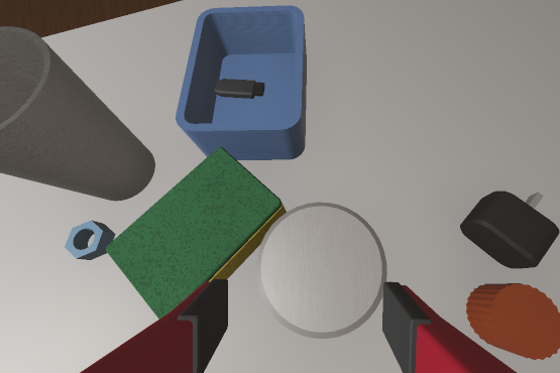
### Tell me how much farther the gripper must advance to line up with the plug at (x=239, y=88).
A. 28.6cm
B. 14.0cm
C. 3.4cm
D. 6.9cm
B

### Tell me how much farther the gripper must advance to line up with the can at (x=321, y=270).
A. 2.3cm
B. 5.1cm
B

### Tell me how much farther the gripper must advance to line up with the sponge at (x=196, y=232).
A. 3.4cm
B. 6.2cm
B

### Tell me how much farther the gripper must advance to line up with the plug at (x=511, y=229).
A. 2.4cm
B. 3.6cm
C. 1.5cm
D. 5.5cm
D

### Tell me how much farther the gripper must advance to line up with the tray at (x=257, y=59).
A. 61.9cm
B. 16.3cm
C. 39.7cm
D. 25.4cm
B

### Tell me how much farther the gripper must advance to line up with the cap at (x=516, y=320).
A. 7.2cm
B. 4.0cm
B

